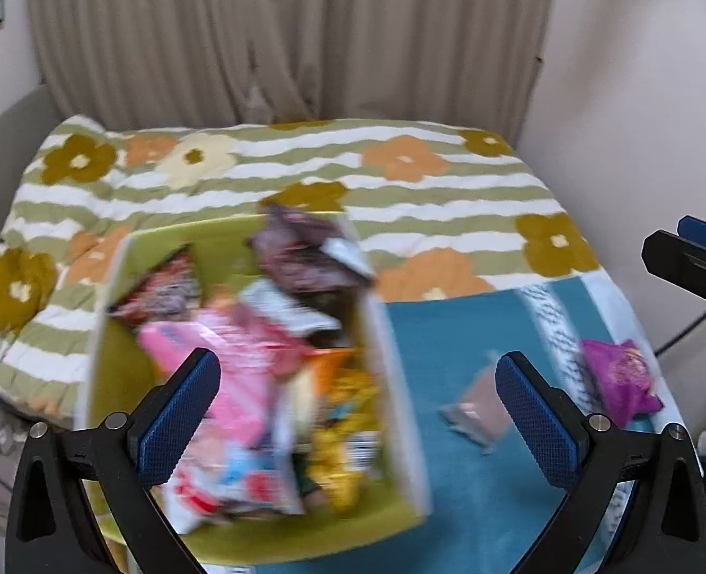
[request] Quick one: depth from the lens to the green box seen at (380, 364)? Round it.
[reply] 9 in
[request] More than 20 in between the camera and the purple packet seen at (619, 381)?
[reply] nope
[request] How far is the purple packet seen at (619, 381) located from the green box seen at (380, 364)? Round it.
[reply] 12 in
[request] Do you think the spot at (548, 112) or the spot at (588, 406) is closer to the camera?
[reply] the spot at (588, 406)
